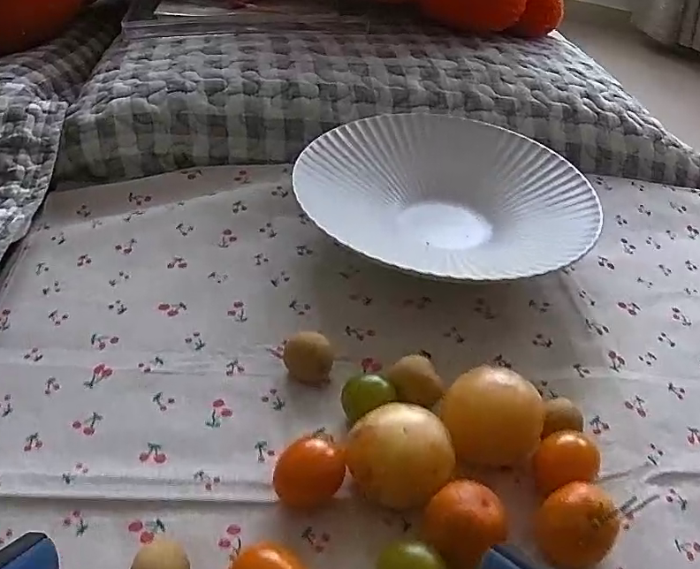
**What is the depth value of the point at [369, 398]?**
It's about 0.326 m away.

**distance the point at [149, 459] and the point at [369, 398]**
Somewhere around 0.114 m.

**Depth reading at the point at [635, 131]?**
It's roughly 0.556 m from the lens.

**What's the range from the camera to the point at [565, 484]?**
Close to 0.290 m.

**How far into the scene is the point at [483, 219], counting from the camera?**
Estimated at 0.472 m.

